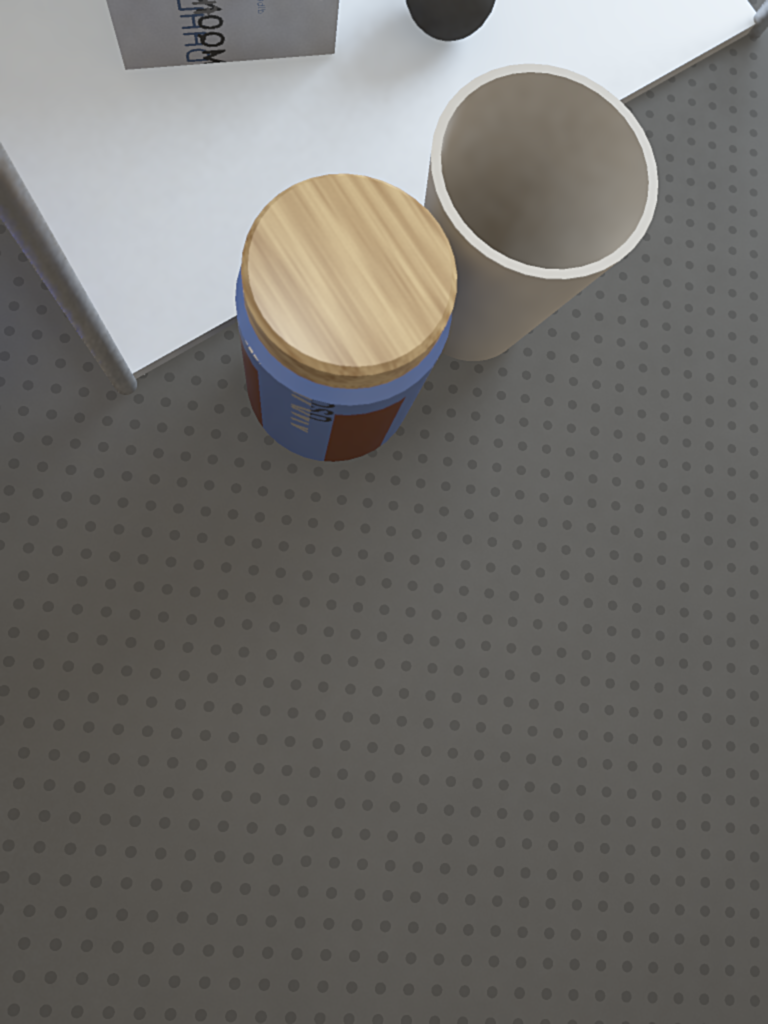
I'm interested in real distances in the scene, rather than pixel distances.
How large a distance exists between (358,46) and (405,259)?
0.176 metres

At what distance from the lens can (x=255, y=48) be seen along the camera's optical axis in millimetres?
309

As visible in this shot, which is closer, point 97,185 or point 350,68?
point 97,185

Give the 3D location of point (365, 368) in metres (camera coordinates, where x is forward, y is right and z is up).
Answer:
(0.203, -0.005, 0.039)

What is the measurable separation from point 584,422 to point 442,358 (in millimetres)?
66

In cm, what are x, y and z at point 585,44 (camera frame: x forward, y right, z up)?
(34.0, 9.2, 21.4)

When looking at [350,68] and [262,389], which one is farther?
[350,68]

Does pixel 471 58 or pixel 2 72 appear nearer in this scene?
pixel 2 72

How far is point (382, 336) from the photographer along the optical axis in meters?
0.205

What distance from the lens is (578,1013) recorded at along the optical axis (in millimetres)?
277

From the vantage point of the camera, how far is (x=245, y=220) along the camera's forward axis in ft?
0.996

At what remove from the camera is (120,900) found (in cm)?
26.2

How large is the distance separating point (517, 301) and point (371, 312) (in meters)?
0.059

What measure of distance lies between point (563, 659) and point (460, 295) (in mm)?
148

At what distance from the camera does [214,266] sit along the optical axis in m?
0.299

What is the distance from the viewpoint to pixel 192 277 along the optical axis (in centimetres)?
29.7

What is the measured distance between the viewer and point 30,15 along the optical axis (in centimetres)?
30.6
